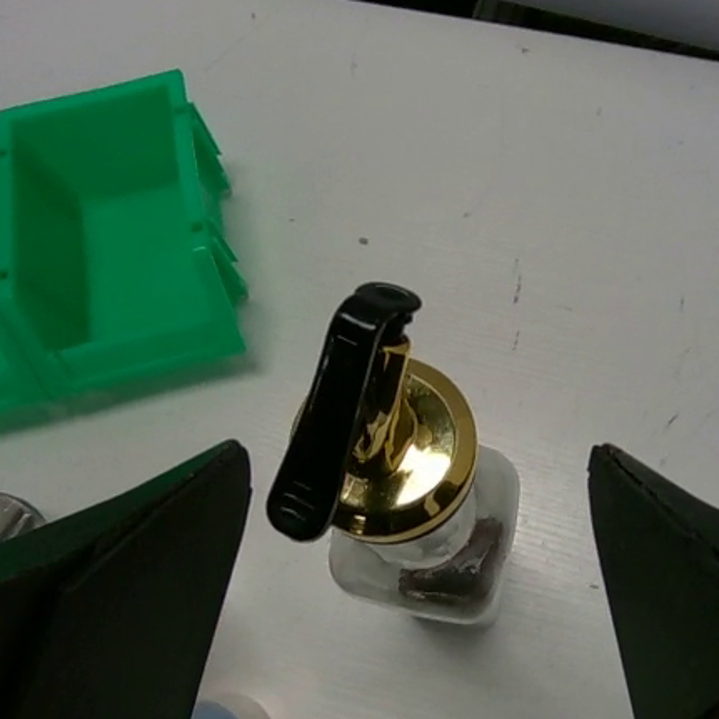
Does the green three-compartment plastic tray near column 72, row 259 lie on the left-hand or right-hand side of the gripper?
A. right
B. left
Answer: B.
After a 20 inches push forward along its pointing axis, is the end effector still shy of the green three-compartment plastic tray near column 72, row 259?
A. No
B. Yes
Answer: A.
